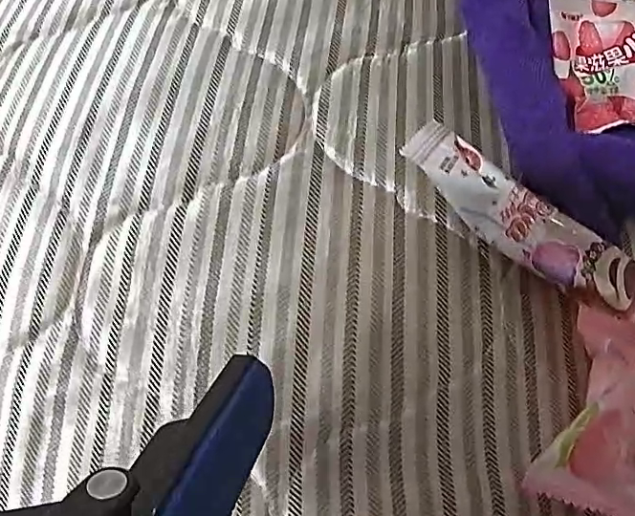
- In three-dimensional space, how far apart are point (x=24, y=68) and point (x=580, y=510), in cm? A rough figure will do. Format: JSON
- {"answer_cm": 28}
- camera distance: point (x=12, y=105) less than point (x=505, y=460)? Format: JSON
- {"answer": false}
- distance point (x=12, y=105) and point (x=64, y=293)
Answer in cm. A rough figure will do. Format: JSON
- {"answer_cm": 9}
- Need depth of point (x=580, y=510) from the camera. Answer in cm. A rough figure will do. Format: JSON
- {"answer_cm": 17}
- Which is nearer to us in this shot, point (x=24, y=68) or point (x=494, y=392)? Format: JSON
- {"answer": "point (x=494, y=392)"}
